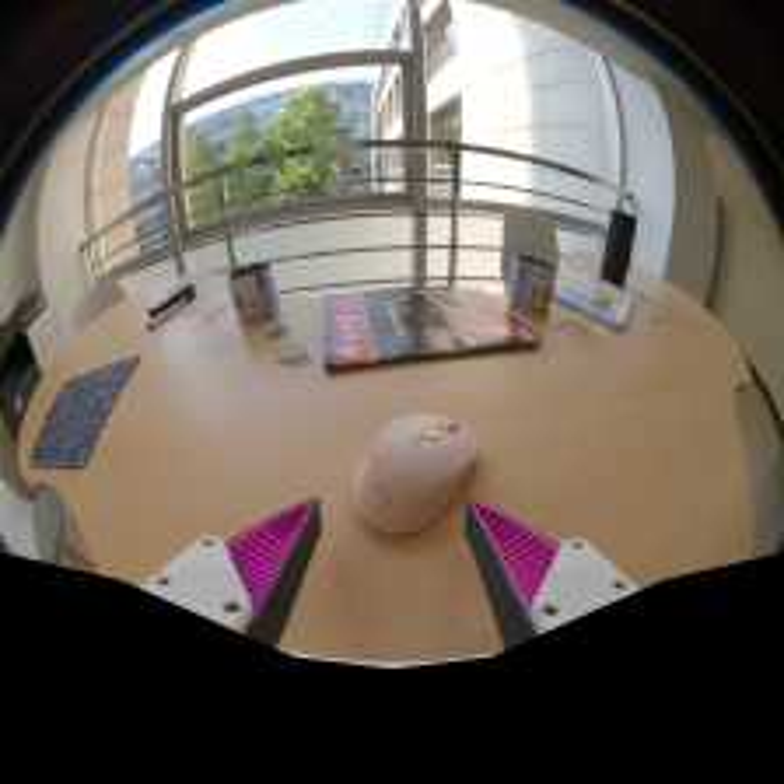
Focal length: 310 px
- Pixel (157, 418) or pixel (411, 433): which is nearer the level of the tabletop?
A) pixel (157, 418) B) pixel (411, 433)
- A)
